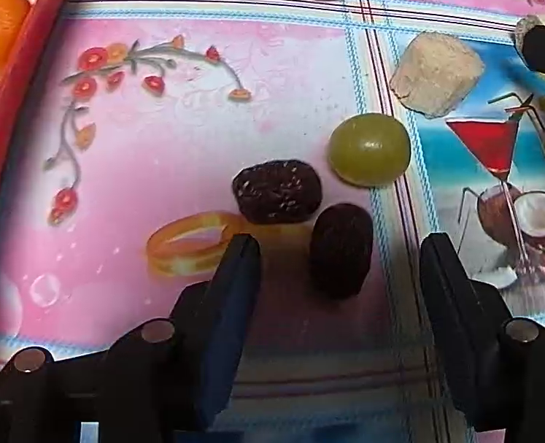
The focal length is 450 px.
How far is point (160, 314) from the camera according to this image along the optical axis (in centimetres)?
12.6

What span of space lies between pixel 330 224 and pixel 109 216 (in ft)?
0.22

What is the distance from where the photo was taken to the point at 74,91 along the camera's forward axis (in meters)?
0.15

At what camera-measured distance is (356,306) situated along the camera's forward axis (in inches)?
5.18

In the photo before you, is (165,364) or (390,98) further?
(390,98)

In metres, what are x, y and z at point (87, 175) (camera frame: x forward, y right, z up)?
(0.139, -0.061, 0.013)

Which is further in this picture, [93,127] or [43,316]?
[93,127]

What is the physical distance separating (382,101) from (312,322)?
8.6 cm

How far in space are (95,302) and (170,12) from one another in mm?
117

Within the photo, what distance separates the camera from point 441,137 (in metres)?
0.16

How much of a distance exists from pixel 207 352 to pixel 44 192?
0.290 feet

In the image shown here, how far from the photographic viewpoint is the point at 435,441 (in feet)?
0.38

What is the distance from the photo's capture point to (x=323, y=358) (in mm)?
125

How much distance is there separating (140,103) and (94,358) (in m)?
0.10

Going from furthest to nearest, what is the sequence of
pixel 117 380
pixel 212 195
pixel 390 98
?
pixel 390 98, pixel 212 195, pixel 117 380

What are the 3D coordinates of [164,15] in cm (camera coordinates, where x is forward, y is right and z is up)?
(16.6, -4.6, 8.1)

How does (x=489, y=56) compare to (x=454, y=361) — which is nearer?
(x=454, y=361)

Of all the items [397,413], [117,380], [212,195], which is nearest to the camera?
[117,380]

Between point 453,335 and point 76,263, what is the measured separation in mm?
105

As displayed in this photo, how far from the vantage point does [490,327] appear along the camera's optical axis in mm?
78

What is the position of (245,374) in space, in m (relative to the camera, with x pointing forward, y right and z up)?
(0.122, -0.009, -0.043)

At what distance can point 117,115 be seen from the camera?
0.15m

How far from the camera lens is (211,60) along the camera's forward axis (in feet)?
0.53
